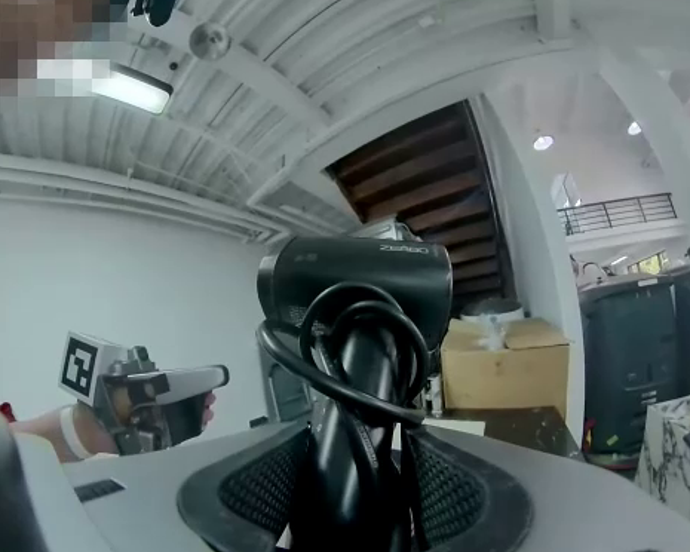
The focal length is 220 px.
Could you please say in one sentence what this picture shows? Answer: A black hair dryer with its cord looped around it is held up close to the camera in a white-walled room, with another hand-held gripper visible to the left.
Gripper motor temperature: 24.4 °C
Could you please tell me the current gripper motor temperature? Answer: It is 24.4 °C.
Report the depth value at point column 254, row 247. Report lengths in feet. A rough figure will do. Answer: 9 feet
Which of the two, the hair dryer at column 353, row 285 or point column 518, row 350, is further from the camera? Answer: point column 518, row 350
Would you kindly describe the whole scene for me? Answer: The wide-angle view shows a black hair dryer with a coiled cord between two dark, textured gripper fingers. To the left, a hand holds another gripper device bearing a black-and-white square marker, and to the right are a cardboard box and a large dark bin. The room has white walls, a white beamed ceiling, the underside of a wooden staircase and an upper level with a railing.
